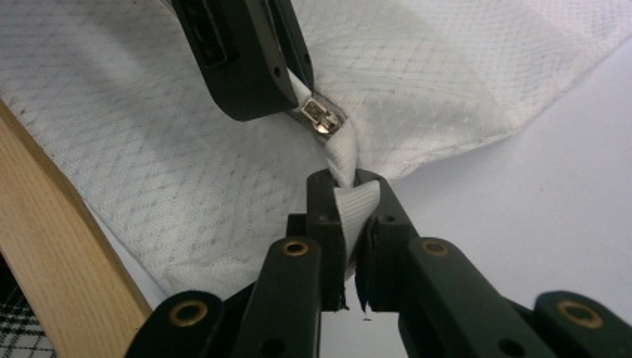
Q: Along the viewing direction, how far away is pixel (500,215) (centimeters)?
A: 16.5 centimeters
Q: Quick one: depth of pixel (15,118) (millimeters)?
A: 146 millimeters
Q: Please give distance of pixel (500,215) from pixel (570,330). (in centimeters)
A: 12.4 centimeters
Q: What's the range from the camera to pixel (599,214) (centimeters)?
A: 17.7 centimeters
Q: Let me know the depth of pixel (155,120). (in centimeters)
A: 15.4 centimeters
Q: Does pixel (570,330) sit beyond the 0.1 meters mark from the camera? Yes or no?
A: no
